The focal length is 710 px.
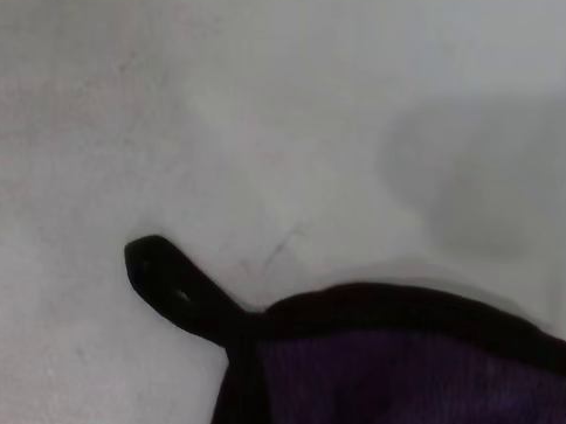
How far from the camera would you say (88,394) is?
0.204m

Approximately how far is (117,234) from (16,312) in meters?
0.036

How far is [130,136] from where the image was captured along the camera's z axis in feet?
0.716

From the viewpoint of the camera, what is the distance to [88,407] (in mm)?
203

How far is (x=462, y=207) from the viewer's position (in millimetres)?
226

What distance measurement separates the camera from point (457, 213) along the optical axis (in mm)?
226

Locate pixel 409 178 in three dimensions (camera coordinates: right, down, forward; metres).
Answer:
(0.040, -0.011, 0.226)

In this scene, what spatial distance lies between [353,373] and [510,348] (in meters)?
0.047

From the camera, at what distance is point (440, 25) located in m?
0.237

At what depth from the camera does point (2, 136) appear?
21.4 centimetres

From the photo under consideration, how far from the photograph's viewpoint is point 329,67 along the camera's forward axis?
0.754ft

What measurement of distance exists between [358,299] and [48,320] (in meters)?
0.092

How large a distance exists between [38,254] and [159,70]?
6.8 centimetres

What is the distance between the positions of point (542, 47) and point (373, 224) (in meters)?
0.084

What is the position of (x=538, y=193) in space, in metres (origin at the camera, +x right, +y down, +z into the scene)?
(0.082, -0.006, 0.230)

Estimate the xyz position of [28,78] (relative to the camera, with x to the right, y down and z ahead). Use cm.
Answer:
(-7.8, -4.1, 21.8)

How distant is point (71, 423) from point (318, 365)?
7.2 cm

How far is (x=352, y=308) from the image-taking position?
0.213 meters
